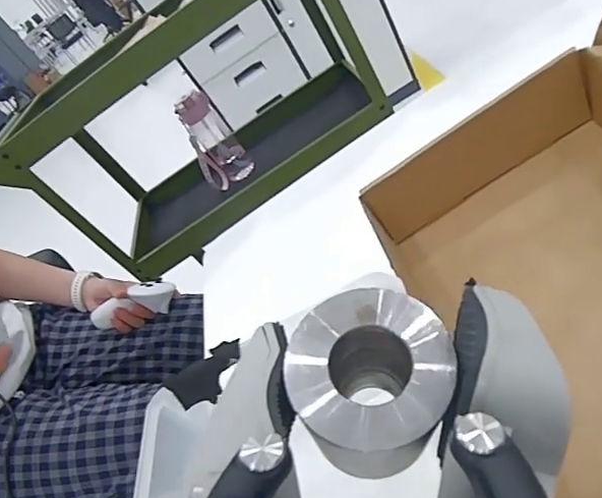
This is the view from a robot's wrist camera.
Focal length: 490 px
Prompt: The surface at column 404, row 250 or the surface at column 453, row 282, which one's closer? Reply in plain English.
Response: That's the surface at column 453, row 282.

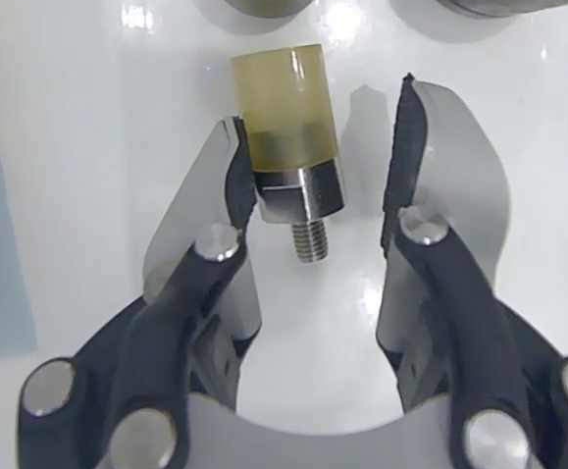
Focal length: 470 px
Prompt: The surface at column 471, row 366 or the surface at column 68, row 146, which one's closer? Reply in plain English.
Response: That's the surface at column 471, row 366.

